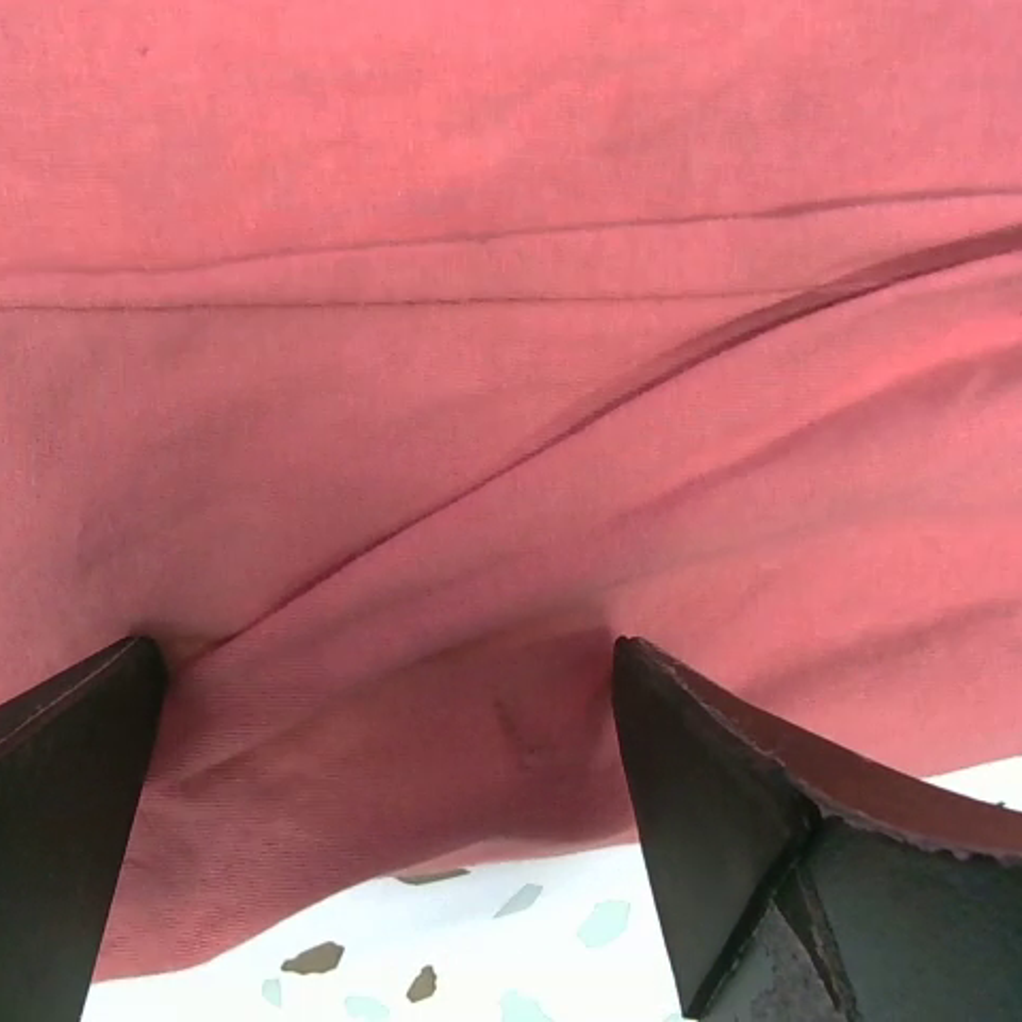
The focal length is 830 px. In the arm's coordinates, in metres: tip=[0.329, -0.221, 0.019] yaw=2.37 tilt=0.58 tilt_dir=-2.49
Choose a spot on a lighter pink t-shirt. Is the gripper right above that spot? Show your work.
Lighter pink t-shirt: pixel (384, 356)
Where the gripper would land: (381, 643)
Error right in the image: about 0.001 m
Error up in the image: about 0.051 m
Image right, in the arm's axes = (cos(yaw), sin(yaw)) = (cos(2.37), sin(2.37)) = (-0.717, 0.697)
Image up, in the arm's axes = (-sin(yaw), cos(yaw)) = (-0.697, -0.717)
Move = error right * image right + error up * image up = 0.001 * (-0.717, 0.697) + 0.051 * (-0.697, -0.717) = (-0.036, -0.036) m
New position = tip + move = (0.329, -0.221) + (-0.036, -0.036) = (0.293, -0.257) m
Length of the move = sqrt((-0.036)^2 + (-0.036)^2) = 0.051 m
Lined up (within 0.02 m)? 0.051 >= 0.02, so no
